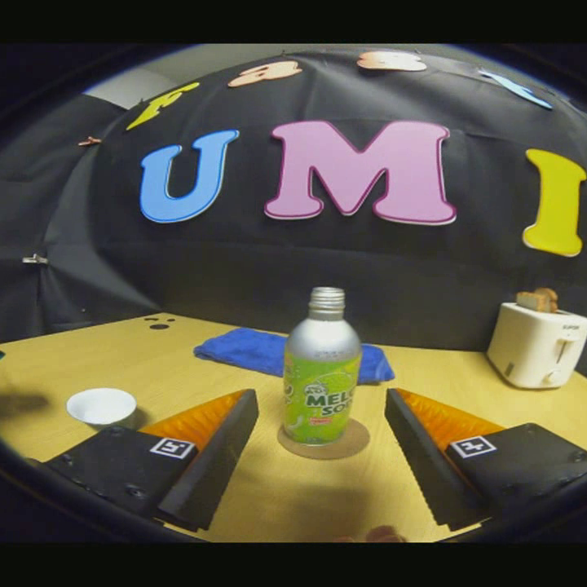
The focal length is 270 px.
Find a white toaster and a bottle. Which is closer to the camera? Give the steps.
White toaster: at (538, 339), depth ≈ 30.9 cm
Bottle: at (324, 349), depth ≈ 20.1 cm
Depths: 20.1 < 30.9
Closer to the camera: bottle
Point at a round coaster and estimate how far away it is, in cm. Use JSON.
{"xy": [354, 441], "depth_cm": 23.9}
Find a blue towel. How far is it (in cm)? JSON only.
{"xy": [244, 347], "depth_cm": 45.8}
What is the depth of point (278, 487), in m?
0.173
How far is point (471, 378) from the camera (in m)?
0.390
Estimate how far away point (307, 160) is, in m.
0.482
